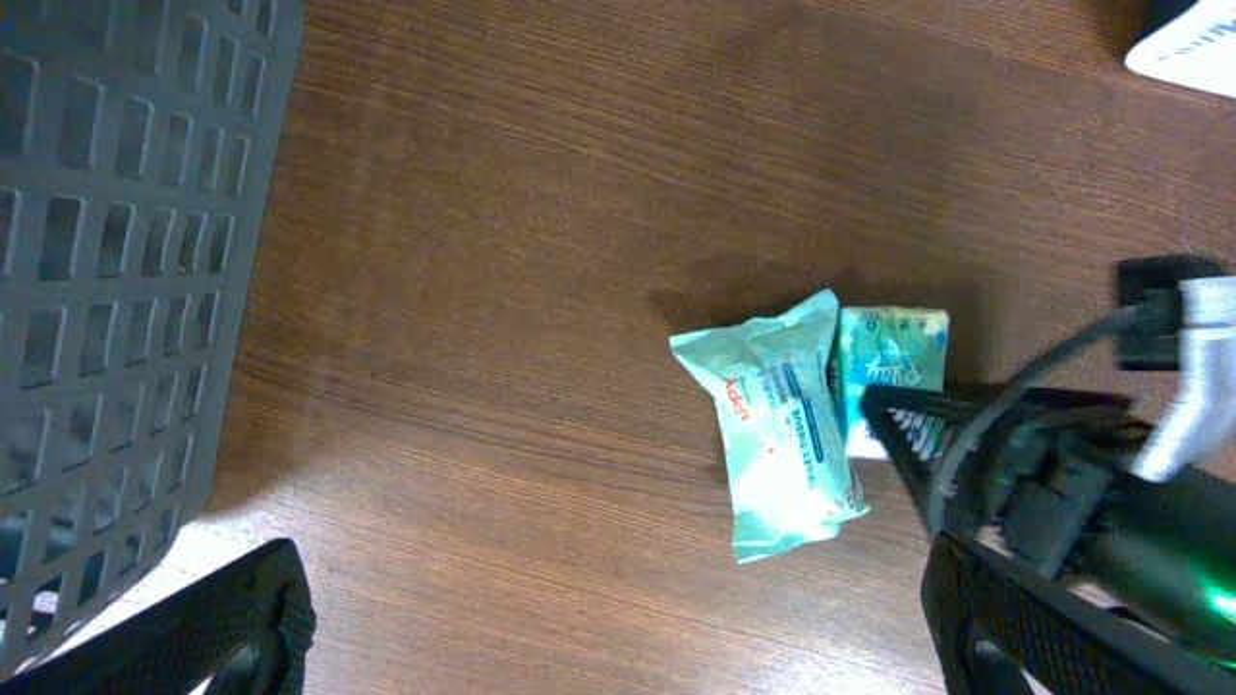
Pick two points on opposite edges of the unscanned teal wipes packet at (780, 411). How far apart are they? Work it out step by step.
True span ≈ 11.8 cm
Edge pixels: (752, 319), (819, 539)
Span in the image = √((819 − 752)² + (539 − 319)²) = 230 px
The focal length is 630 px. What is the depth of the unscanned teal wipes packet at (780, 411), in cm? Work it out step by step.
Distance = focal length × true span ÷ span in the image = 630 × 11.8 ÷ 230 = 32.3 cm
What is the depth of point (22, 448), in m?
0.207
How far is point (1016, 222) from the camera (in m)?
0.329
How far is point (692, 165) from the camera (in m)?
0.333
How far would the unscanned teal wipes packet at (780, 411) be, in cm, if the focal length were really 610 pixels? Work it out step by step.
Distance = focal length × true span ÷ span in the image = 610 × 11.8 ÷ 230 = 31.3 cm
